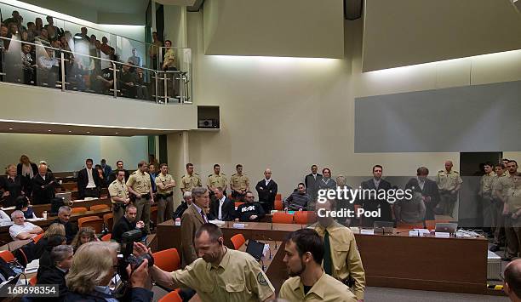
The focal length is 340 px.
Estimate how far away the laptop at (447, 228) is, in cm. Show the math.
Edge pixels: (435, 228), (457, 228)
Real span ~ 32.6 cm
Span in pixels = 457 - 435 = 22 px
Distance = focal length * real span / span in pixels = 340 * 32.6 / 22 = 503.8 cm
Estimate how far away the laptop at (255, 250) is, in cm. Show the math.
Edge pixels: (257, 240), (257, 261)
Real span ~ 25.1 cm
Span in pixels = 261 - 240 = 21 px
Distance = focal length * real span / span in pixels = 340 * 25.1 / 21 = 406.4 cm
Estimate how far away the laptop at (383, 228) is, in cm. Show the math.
Edge pixels: (373, 227), (394, 228)
Real span ~ 31.5 cm
Span in pixels = sqrt((394 - 373)**2 + (228 - 227)**2) = 21 px
Distance = focal length * real span / span in pixels = 340 * 31.5 / 21 = 510.0 cm
